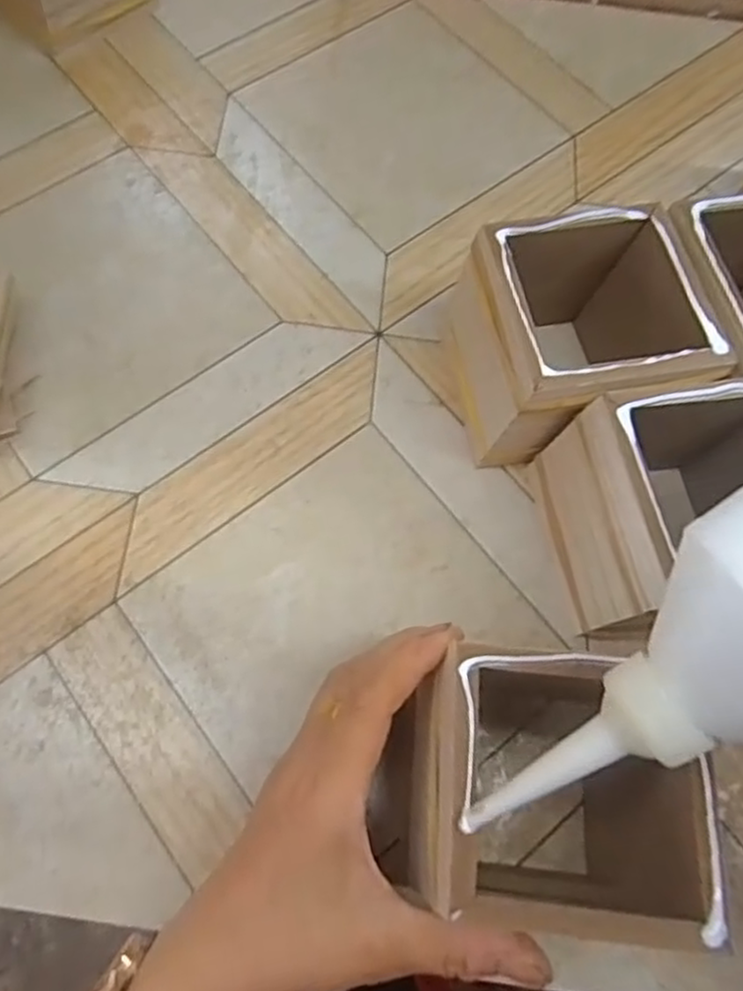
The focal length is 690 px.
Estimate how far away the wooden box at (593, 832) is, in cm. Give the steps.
Endpoints: (367, 802), (716, 802)
True span ≈ 13.3 cm
Apparent span = 716 - 367 = 349 px
Distance from the camera = focal length × true span / apparent span = 690 × 13.3 / 349 = 26.3 cm
